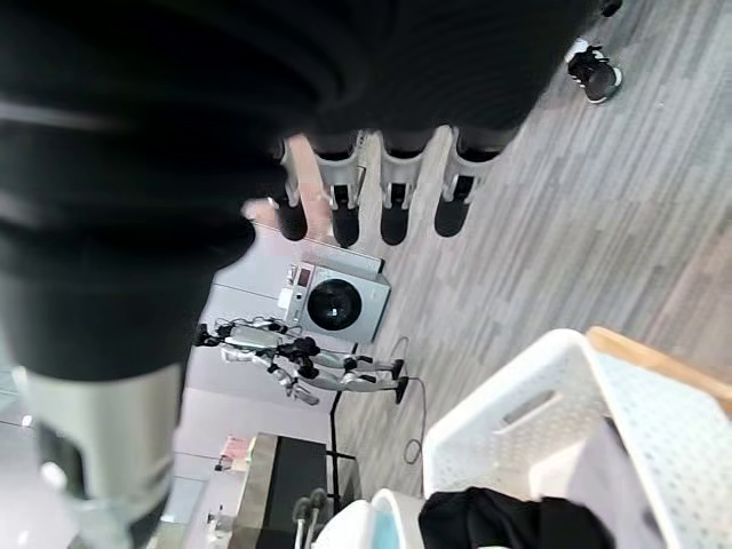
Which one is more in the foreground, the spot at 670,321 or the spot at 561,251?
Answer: The spot at 670,321, by the look of it.
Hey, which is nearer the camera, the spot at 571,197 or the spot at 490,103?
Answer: Pretty sure it's the spot at 490,103.
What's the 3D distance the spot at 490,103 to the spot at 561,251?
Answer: They're about 98.2 centimetres apart.
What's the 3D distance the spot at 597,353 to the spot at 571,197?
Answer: About 83.0 centimetres apart.
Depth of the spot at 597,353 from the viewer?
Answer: The depth is 25.2 centimetres.
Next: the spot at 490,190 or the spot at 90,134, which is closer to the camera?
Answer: The nearer one is the spot at 90,134.
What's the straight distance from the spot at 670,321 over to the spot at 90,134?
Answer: ~82.5 centimetres
